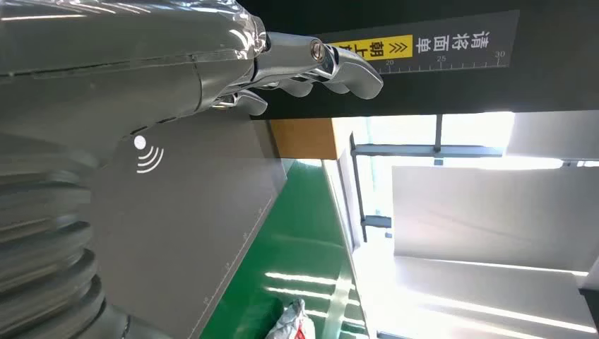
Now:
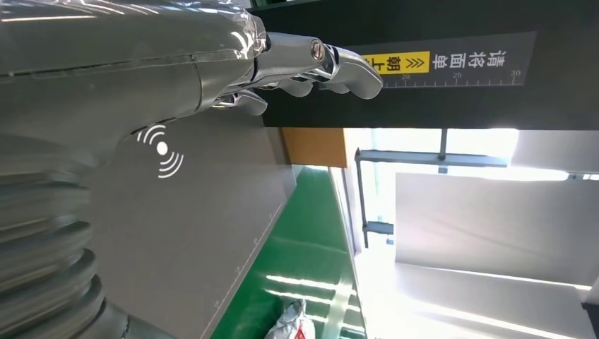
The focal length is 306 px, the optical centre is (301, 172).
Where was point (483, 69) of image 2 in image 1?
[467, 51]
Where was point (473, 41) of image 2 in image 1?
[455, 22]
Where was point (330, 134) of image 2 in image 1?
[318, 125]
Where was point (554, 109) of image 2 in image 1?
[541, 89]
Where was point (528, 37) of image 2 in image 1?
[511, 15]
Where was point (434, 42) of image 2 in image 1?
[416, 25]
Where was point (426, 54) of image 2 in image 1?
[409, 37]
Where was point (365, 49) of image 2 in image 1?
[348, 35]
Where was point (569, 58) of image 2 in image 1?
[553, 36]
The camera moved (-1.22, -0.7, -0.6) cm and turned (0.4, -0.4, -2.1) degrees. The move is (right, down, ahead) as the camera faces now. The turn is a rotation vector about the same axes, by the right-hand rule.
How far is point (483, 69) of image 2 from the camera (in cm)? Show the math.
In image 1: (467, 51)
Lens distortion: small
With the camera's turn undone = (467, 51) rotated by (-0.4, 0.4, 2.1) degrees = (474, 59)
Shift in y = 59 - 69 = -10 px
Pixels from centre = 59 - 172 = -113 px
Depth = (focal length · move down - pixels from centre · move ahead) / shift = (306 · (-0.7) - (-113) · (-0.6)) / (-10) = (-214.2 - 67.8) / (-10) = -282 / (-10) = 28.2 cm
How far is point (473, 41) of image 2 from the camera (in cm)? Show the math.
In image 1: (455, 22)
Lens distortion: small
With the camera's turn undone = (455, 22) rotated by (-0.4, 0.4, 2.1) degrees = (463, 30)
Shift in y = 30 - 41 = -11 px
Pixels from centre = 30 - 172 = -142 px
Depth = (focal length · move down - pixels from centre · move ahead) / shift = (306 · (-0.7) - (-142) · (-0.6)) / (-11) = (-214.2 - 85.2) / (-11) = -299.4 / (-11) = 27.2 cm
